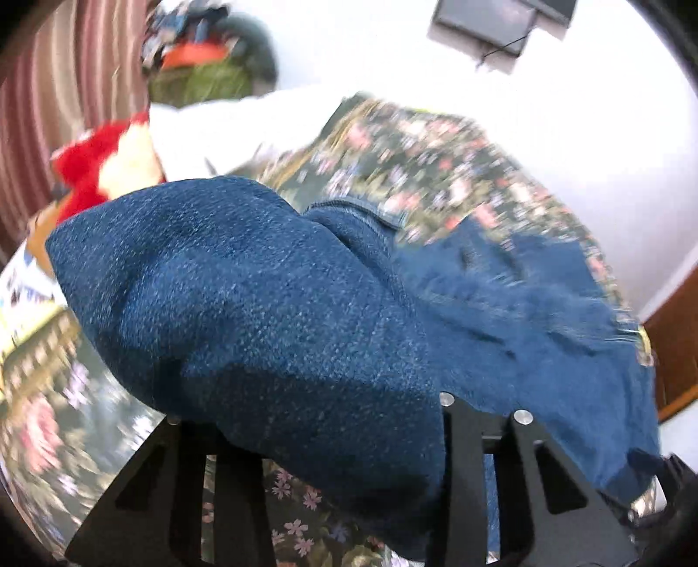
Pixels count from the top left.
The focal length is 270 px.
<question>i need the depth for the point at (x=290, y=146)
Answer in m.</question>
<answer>approx. 0.414 m</answer>
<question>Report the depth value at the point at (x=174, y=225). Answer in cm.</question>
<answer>approx. 6.3 cm</answer>
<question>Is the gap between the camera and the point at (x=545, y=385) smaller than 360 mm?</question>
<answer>yes</answer>
